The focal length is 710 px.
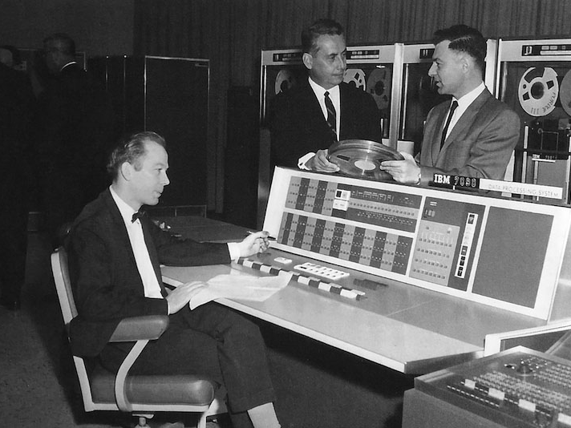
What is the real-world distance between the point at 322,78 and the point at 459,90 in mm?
720

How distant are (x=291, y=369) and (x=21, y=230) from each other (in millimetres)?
2533

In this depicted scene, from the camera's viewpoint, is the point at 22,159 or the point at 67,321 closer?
the point at 67,321

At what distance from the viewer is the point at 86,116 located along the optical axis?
447cm

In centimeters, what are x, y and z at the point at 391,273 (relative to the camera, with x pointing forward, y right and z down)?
(248, 37, 21)

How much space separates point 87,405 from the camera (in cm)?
226

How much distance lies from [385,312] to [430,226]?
1.33 feet

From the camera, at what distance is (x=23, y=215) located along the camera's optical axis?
4.63 m

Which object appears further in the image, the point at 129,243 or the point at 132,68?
the point at 132,68

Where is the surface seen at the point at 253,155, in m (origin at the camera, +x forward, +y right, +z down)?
(7.05, -0.32, -0.58)

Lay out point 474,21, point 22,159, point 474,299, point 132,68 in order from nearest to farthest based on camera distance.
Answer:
point 474,299 → point 22,159 → point 474,21 → point 132,68

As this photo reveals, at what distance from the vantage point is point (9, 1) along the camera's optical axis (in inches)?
303

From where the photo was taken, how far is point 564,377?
1.46 m

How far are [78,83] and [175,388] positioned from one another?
2.82 metres

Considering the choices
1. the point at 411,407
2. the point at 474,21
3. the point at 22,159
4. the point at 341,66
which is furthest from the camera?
the point at 474,21

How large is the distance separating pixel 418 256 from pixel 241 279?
2.00 ft

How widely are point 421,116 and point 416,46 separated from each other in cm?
94

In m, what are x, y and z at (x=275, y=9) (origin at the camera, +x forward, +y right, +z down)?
(7.05, -0.10, -2.03)

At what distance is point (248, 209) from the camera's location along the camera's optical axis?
7.02 m

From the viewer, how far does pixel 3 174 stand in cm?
448

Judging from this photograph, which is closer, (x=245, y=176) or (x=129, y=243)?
(x=129, y=243)

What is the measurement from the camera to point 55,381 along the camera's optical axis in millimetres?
3536

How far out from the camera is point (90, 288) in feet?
7.26
